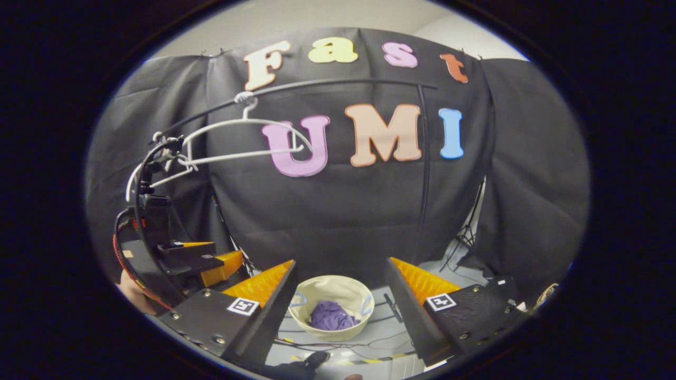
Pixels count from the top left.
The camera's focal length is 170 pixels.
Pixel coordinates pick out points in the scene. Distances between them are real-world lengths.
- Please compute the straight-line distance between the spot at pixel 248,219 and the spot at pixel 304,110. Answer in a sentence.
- In the real scene, the spot at pixel 248,219 and the spot at pixel 304,110 are separated by 64.5 cm, point to point.
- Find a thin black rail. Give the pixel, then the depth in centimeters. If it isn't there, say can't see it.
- 338,81, 31.4 cm
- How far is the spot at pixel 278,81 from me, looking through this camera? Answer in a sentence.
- Measured from the camera, the spot at pixel 278,81 is 58.8 cm away.
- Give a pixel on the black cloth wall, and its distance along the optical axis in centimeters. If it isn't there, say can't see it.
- 343,221, 81.7 cm
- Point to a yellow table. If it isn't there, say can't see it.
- can't see it
